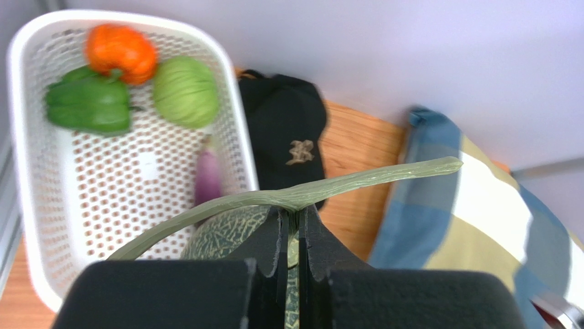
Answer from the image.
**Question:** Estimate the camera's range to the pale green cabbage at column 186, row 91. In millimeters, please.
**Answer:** About 377 millimeters from the camera.

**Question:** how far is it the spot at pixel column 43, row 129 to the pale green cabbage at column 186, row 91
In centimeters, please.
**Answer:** My estimate is 16.7 centimeters.

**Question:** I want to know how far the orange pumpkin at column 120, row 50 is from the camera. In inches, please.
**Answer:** It's about 13.5 inches away.

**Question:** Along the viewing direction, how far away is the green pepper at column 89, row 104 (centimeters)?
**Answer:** The depth is 34.4 centimeters.

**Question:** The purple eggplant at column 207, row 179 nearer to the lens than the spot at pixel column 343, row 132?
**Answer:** Yes.

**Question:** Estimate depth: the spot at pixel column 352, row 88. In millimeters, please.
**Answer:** It's 573 millimeters away.

